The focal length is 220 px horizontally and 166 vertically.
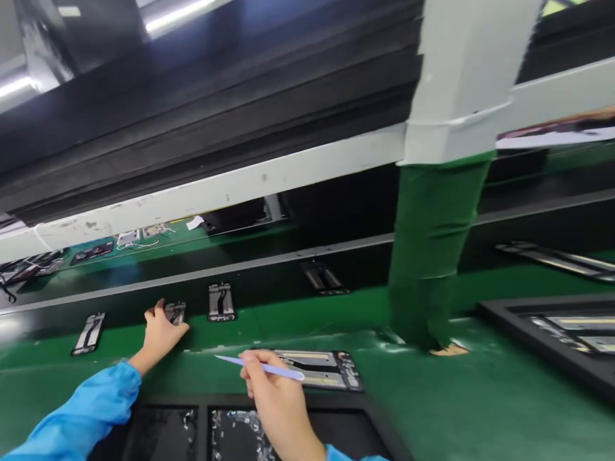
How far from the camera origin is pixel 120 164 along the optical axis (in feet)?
0.635

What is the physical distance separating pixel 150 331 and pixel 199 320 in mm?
143

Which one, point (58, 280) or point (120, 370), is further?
point (58, 280)

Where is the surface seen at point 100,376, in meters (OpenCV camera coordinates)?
(-0.305, 0.330, 0.258)

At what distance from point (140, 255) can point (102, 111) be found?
938 millimetres

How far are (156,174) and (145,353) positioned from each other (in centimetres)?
44.6

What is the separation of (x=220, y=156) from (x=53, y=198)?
225 millimetres

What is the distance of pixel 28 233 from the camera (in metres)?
0.167

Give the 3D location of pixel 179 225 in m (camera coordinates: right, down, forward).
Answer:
(-0.622, -0.041, 1.090)

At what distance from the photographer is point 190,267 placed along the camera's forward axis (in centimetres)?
106.6

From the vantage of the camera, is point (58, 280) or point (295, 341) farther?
point (58, 280)

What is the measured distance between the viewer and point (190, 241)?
946 millimetres

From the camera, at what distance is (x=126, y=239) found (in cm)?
99.4

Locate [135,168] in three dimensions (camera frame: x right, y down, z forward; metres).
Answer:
(-0.174, -0.097, 0.203)

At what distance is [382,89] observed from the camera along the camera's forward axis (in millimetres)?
269

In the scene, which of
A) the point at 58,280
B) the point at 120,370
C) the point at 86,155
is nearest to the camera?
the point at 86,155

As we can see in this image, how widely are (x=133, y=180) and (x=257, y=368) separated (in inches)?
14.67

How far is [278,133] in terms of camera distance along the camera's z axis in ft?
0.827

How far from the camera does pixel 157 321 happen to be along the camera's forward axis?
42.5 cm

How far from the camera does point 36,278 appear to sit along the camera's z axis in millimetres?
690

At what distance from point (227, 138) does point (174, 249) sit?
84.6 cm

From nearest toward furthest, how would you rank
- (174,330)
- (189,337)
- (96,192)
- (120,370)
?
1. (96,192)
2. (120,370)
3. (174,330)
4. (189,337)
